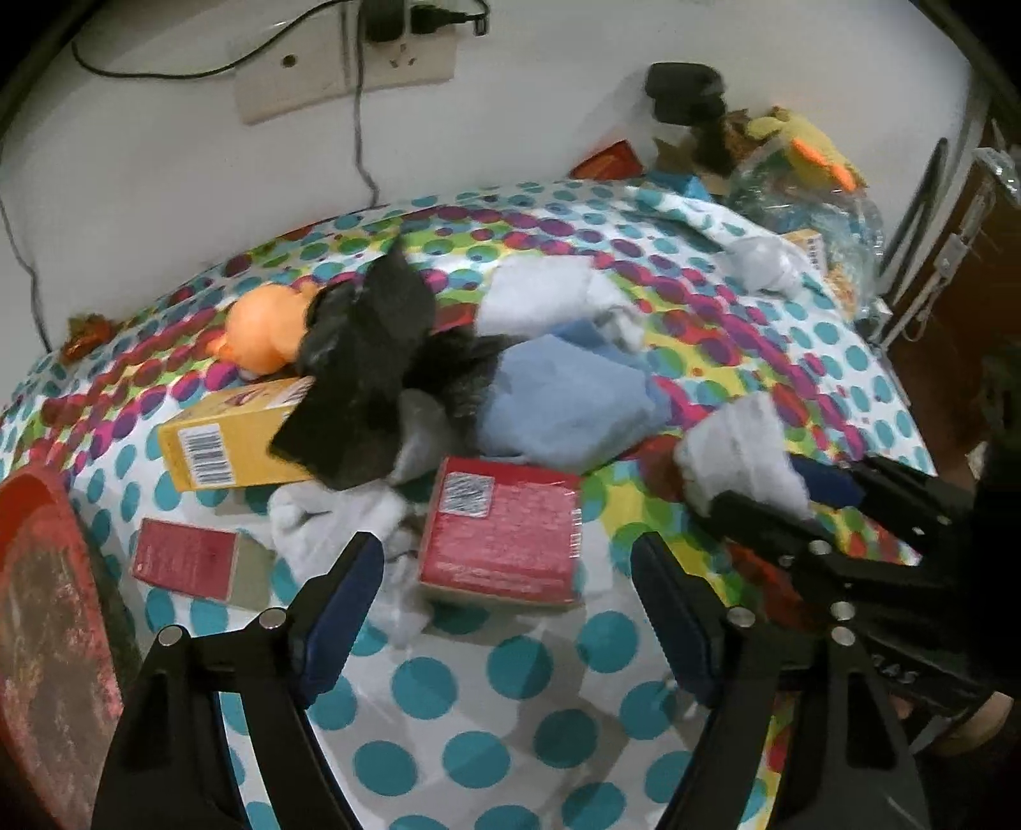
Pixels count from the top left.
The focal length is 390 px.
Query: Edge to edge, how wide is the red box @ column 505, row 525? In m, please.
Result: roughly 0.045 m
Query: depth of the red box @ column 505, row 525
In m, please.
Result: roughly 0.113 m
